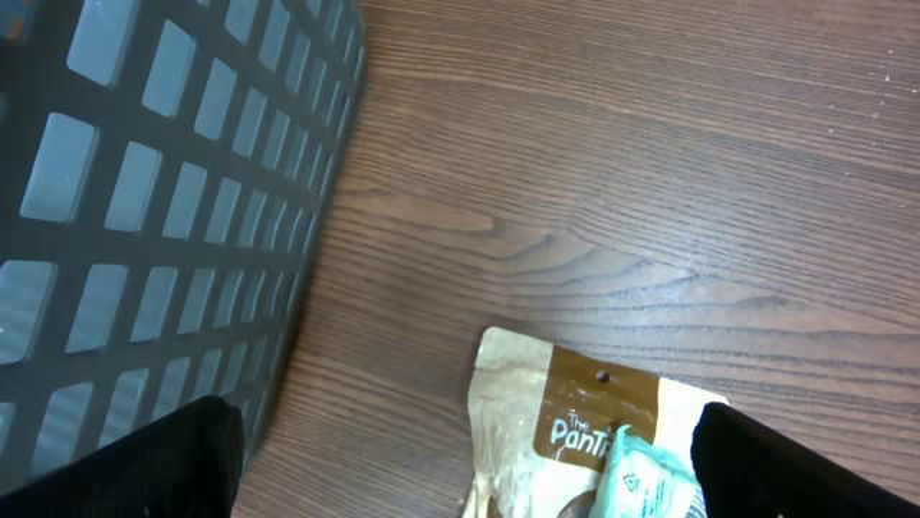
Query: distance gripper fingertips→the grey basket seen at (x=158, y=216)? Spell it out.
Result: twelve centimetres
